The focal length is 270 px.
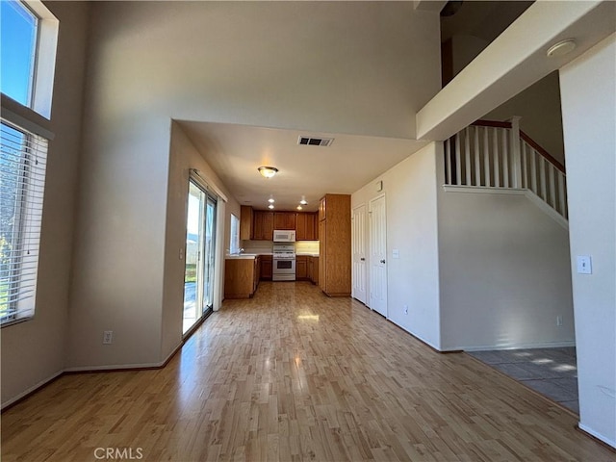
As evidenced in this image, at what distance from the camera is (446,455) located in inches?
58.6

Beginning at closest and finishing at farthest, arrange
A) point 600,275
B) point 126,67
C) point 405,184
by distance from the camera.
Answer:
point 600,275 → point 126,67 → point 405,184

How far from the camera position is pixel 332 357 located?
9.33 feet

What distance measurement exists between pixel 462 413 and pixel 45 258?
334 centimetres

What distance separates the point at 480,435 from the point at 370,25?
13.0 ft

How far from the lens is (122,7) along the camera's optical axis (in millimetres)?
2672

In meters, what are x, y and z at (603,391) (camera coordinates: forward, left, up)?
(1.62, -1.75, -0.95)

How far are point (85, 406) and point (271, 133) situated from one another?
9.17ft

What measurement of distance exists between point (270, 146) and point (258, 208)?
5.71m

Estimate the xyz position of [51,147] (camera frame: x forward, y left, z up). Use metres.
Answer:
(2.20, 2.06, 0.67)

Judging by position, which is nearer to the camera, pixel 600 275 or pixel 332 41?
pixel 600 275

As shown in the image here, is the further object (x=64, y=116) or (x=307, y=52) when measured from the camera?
(x=307, y=52)

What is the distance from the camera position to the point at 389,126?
3.09 meters

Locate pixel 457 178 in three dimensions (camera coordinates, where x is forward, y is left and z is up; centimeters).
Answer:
(327, -179, 63)

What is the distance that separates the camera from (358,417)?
1.83 m

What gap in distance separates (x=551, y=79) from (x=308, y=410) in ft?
21.3

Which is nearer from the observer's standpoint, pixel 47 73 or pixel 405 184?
pixel 47 73

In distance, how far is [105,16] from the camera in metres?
2.64

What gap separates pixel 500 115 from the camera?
4.83 m

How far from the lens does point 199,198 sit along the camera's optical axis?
161 inches

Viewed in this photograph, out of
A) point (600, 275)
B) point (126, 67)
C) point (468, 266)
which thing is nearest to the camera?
point (600, 275)

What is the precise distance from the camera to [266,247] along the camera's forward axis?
9555 mm

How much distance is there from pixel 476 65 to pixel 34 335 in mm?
4100
